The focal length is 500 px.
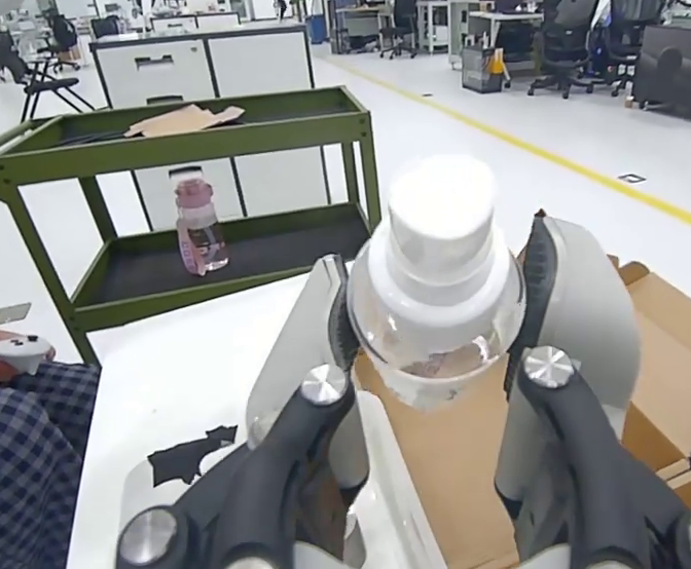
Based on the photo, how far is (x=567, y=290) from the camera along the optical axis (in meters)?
0.097

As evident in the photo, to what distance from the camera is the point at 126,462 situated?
55.4 cm

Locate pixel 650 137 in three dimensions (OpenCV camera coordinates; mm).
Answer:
(1916, -952, 2786)

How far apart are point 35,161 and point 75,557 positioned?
2.288 ft

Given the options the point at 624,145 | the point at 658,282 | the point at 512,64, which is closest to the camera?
the point at 658,282

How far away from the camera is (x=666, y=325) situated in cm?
56.5

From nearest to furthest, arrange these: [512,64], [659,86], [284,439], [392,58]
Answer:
[284,439] → [659,86] → [512,64] → [392,58]

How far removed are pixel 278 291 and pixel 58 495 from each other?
1.205 ft

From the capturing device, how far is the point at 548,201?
2245mm

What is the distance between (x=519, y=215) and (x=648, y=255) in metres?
0.623

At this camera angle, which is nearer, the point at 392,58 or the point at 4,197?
the point at 4,197

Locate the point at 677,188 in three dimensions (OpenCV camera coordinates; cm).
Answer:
(162.5, -47.8, 215.0)

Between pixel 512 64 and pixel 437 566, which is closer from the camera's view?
pixel 437 566

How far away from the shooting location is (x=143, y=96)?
1.856 metres

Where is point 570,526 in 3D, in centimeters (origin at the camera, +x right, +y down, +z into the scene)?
(3.0, 3.4, 6.4)

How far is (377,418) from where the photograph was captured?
0.402 m

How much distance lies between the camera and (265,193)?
222.3 centimetres

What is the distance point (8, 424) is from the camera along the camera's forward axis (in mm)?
624

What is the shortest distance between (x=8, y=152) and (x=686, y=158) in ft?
9.615

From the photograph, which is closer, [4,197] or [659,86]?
[4,197]

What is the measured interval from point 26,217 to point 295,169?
1334 mm

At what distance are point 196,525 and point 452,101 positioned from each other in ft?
14.558

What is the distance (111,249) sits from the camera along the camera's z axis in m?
1.354
